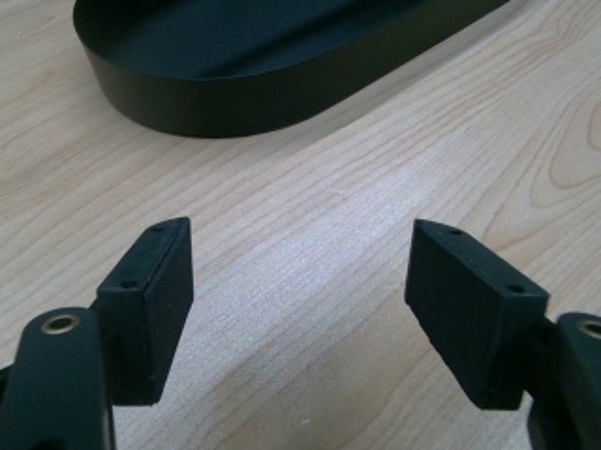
The tray near <239, 104> sits 167 mm from the camera.
The point at <526, 357> lies at roughly 71 mm from the camera.
From the lens, the point at <339, 164> is about 172 mm away.
The actual distance between the point at <211, 396> and the tray near <239, 104> is close to 113 mm.
Of the point at <237, 357> and the point at <502, 287>, the one nearer the lens is the point at <502, 287>.
In camera coordinates, the point at <570, 130> has a depth of 184 mm.
The distance from the camera to the point at <211, 396> is 117 mm.
From the viewpoint of this photo, the point at <280, 68> is 162 mm away.
